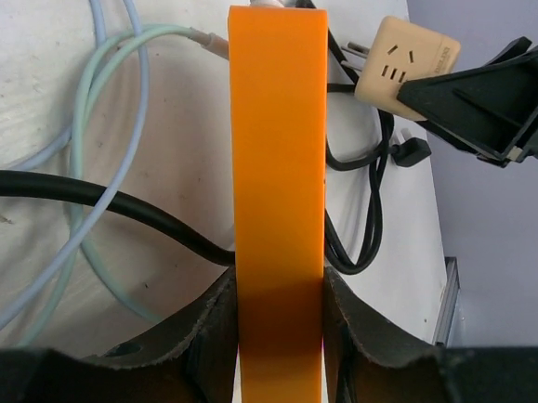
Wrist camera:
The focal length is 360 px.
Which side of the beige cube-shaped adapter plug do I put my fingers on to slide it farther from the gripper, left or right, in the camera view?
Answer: Left.
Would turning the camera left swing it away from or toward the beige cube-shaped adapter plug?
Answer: Away from.
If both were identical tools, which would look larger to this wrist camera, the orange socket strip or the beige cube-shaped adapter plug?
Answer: The orange socket strip.
